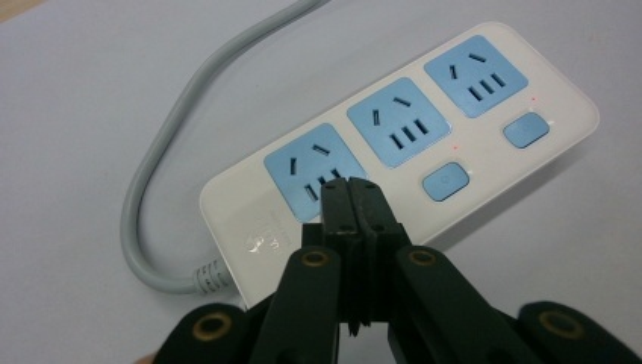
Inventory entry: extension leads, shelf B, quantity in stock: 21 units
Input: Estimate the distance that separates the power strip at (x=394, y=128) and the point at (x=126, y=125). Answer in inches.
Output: Approximately 6.0 inches
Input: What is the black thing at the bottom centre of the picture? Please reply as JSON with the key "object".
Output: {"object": "gripper"}
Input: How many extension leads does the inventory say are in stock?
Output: The inventory lists 21 units in stock.
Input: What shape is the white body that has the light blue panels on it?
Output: Rectangular with rounded corners
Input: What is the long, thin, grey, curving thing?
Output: A power cable
